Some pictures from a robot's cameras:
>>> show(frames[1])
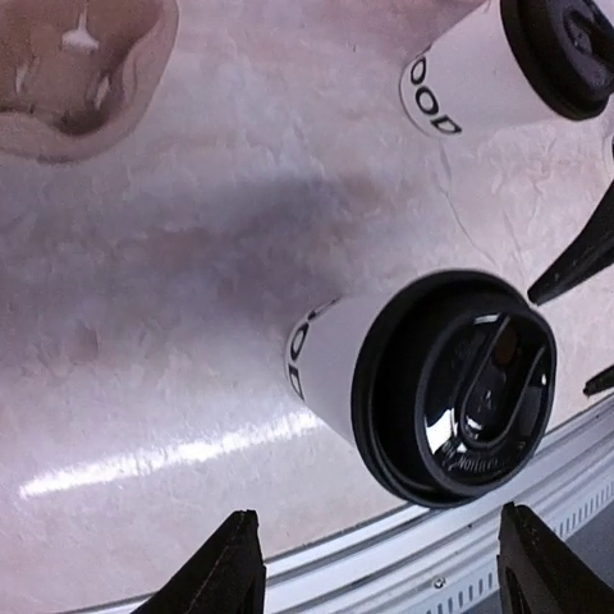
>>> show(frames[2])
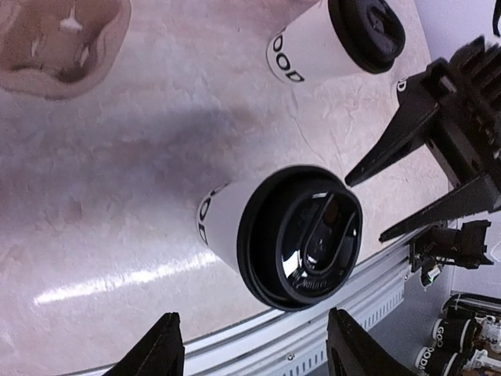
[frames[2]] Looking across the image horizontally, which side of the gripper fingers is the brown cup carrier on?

left

